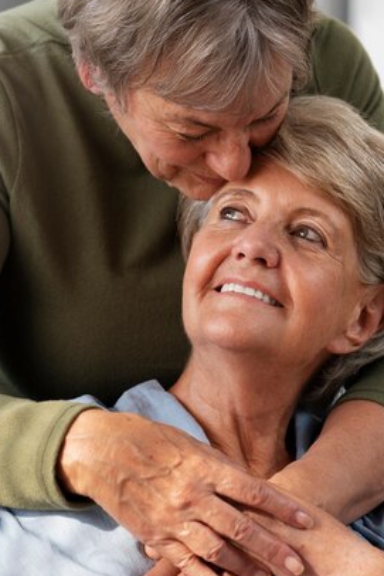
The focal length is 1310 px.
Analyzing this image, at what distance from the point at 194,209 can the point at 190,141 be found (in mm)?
268

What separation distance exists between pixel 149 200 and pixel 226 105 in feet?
1.37

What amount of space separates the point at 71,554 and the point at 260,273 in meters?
0.40

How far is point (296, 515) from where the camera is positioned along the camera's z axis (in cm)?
148

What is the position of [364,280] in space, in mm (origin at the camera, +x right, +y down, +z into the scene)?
(224, -10, 1691)

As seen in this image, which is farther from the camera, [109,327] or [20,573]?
[109,327]

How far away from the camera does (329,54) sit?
193cm

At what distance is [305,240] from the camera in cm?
164

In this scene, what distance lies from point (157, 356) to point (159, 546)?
46 centimetres

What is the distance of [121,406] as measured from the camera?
171cm

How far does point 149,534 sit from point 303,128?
55 cm

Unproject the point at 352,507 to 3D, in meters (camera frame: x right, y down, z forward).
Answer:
(0.20, 0.27, 1.61)

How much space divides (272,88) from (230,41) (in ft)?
0.33

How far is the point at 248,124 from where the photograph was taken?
153 centimetres

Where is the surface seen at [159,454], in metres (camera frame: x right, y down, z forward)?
(-0.04, 0.18, 1.43)

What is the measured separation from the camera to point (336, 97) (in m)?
1.93

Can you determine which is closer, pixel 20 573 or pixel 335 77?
pixel 20 573

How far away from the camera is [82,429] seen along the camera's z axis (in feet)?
4.80

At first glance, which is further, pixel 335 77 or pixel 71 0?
pixel 335 77

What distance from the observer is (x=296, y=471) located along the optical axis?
5.13 ft

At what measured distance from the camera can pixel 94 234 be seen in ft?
5.93
